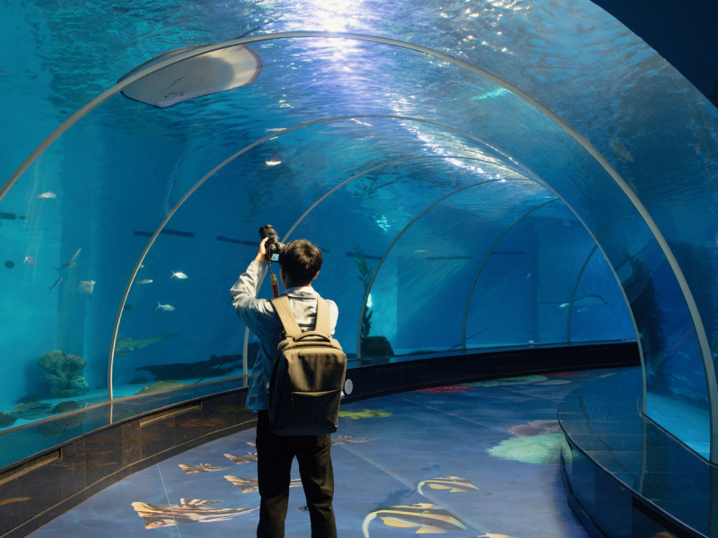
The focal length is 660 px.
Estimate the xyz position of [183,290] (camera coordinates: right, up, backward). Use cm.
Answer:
(-345, -43, -1256)

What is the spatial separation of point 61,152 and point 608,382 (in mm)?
9449

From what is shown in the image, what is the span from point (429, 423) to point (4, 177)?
640 cm

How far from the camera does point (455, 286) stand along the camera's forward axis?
18.2 m

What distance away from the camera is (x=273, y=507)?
2.96m

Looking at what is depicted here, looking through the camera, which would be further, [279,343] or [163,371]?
[163,371]

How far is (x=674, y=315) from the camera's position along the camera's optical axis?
6.16m

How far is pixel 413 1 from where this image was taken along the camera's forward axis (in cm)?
507

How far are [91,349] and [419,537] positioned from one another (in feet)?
41.6

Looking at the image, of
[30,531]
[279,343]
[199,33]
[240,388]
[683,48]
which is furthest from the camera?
[240,388]

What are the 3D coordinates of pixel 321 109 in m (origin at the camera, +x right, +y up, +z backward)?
(-0.53, 2.17, -8.93)

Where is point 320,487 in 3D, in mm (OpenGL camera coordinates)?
(-180, -997, -2993)

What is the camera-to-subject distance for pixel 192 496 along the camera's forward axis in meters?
5.62

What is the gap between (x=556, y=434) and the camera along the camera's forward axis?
8.83m

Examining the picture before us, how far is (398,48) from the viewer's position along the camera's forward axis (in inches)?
258

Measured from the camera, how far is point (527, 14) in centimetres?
491

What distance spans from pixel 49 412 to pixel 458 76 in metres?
9.86

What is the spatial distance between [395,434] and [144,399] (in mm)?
3268

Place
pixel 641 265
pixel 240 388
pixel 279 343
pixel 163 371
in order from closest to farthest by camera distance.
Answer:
pixel 279 343 < pixel 641 265 < pixel 240 388 < pixel 163 371

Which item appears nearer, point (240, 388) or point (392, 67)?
point (392, 67)

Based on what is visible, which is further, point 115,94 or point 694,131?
point 115,94

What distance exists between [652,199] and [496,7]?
206 centimetres

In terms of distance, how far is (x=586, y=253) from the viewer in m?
20.2
